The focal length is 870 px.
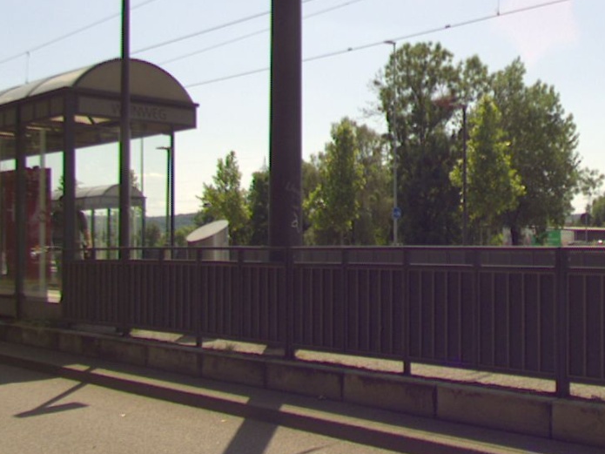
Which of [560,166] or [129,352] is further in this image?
[560,166]

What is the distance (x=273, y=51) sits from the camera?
8395 millimetres

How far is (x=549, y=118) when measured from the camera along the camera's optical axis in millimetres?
63330

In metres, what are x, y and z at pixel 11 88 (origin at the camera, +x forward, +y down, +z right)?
(13.49, -1.97, -4.16)

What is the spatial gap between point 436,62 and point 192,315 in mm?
57154

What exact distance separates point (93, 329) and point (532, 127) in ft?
181

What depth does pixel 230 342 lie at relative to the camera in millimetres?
8294

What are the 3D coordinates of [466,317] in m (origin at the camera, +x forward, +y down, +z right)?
(6.15, 0.63, 1.18)

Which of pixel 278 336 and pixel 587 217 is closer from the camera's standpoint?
pixel 278 336

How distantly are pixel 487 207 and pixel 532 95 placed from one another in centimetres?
2276

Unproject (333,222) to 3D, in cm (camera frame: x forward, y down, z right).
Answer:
(5311, -24, 204)

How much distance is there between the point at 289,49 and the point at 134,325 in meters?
3.27

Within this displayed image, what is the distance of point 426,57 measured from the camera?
6370 cm

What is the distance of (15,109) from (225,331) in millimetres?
5427

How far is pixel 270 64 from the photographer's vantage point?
8.41 m

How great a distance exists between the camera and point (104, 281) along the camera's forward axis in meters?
10.1

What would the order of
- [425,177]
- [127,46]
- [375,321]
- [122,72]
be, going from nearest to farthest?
[375,321] < [127,46] < [122,72] < [425,177]

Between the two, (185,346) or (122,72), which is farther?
(122,72)

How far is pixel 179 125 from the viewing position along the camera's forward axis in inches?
477

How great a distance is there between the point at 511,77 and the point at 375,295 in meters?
58.6

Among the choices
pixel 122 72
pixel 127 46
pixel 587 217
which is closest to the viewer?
pixel 127 46

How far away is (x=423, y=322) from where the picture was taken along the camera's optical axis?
6.40 metres

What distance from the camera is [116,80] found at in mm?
11478
